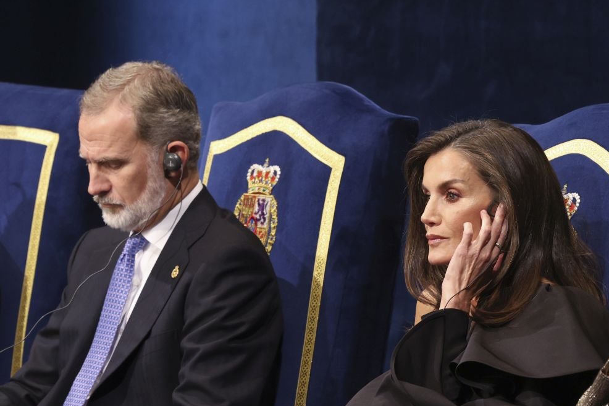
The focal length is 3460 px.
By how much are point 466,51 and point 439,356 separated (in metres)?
3.02

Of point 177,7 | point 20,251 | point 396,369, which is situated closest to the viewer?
point 396,369

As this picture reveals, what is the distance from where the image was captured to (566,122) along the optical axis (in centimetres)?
604

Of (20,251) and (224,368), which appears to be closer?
(224,368)

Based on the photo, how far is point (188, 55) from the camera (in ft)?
39.4

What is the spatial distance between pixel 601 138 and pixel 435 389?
738 mm

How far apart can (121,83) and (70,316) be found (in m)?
0.52

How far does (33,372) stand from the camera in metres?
6.82

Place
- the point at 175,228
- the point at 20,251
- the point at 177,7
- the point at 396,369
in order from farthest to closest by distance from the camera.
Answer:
the point at 177,7, the point at 20,251, the point at 175,228, the point at 396,369

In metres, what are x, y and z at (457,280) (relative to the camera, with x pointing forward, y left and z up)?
(5.41, -0.24, -0.12)

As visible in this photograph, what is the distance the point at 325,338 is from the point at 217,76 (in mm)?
5508

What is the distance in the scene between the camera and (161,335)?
6166 mm

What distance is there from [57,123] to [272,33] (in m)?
3.87

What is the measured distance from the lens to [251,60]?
38.0 feet

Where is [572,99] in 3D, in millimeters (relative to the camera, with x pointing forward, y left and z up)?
(7884, -611, 235)

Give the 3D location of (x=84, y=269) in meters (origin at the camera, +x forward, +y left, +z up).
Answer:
(6.81, 0.43, -0.13)

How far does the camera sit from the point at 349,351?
6.30 meters

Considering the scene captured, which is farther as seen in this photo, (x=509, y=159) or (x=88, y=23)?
(x=88, y=23)

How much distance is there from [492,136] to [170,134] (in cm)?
102

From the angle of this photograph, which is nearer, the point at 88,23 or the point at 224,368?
the point at 224,368

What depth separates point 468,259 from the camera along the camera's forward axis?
17.7ft

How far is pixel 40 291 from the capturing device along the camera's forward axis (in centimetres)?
752

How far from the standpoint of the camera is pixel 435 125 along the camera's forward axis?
839 cm
